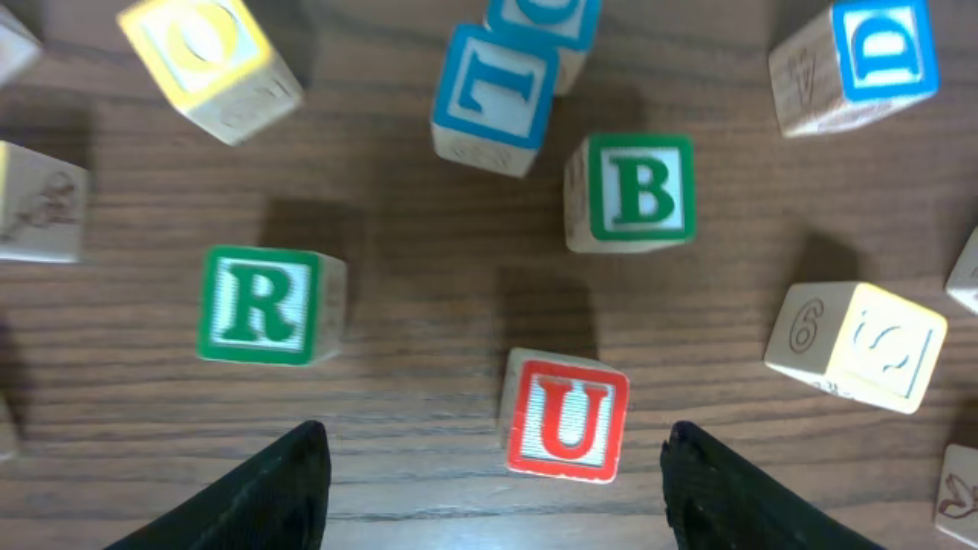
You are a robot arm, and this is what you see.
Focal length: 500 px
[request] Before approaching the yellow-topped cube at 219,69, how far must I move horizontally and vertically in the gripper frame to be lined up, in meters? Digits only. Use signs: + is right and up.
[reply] [-0.071, 0.064]
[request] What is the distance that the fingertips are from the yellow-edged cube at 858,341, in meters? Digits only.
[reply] 0.114
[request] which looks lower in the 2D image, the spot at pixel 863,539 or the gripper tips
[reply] the spot at pixel 863,539
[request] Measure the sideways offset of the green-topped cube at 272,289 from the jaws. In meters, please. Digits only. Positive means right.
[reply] -0.056
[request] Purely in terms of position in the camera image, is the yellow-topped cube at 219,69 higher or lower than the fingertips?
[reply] higher
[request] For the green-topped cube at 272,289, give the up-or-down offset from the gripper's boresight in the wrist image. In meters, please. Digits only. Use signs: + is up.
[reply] 0.013
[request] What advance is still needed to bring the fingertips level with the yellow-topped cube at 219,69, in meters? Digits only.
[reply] 0.069
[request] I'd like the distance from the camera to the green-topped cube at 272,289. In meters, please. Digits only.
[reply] 0.128
